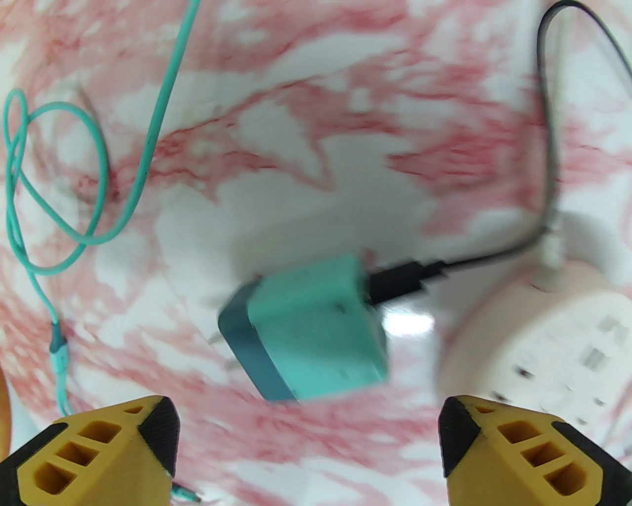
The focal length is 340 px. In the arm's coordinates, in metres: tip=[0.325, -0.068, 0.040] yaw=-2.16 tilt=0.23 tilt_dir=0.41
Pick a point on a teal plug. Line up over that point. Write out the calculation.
Teal plug: at (305, 331)
Where the gripper would land: (294, 388)
Offset right in the image ≈ 0.002 m
Offset up in the image ≈ 0.023 m
Image right, in the arm's axes = (cos(yaw), sin(yaw)) = (cos(-2.16), sin(-2.16)) = (-0.556, -0.831)
Image up, in the arm's axes = (-sin(yaw), cos(yaw)) = (0.831, -0.556)
Move = offset right * image right + offset up * image up = 0.002 * (-0.556, -0.831) + 0.023 * (0.831, -0.556) = (0.018, -0.014) m
New position = tip + move = (0.325, -0.068) + (0.018, -0.014) = (0.343, -0.082) m
Length of the move = sqrt(0.018^2 + (-0.014)^2) = 0.023 m
Lined up before moving (within 0.02 m)? 0.023 >= 0.02, so no
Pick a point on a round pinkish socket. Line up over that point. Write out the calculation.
Round pinkish socket: at (557, 336)
Where the gripper would land: (294, 388)
Offset right in the image ≈ 0.086 m
Offset up in the image ≈ 0.023 m
Image right, in the arm's axes = (cos(yaw), sin(yaw)) = (cos(-2.16), sin(-2.16)) = (-0.556, -0.831)
Image up, in the arm's axes = (-sin(yaw), cos(yaw)) = (0.831, -0.556)
Move = offset right * image right + offset up * image up = 0.086 * (-0.556, -0.831) + 0.023 * (0.831, -0.556) = (-0.029, -0.084) m
New position = tip + move = (0.325, -0.068) + (-0.029, -0.084) = (0.296, -0.152) m
Length of the move = sqrt((-0.029)^2 + (-0.084)^2) = 0.089 m
Lined up before moving (within 0.02 m)? 0.089 >= 0.02, so no
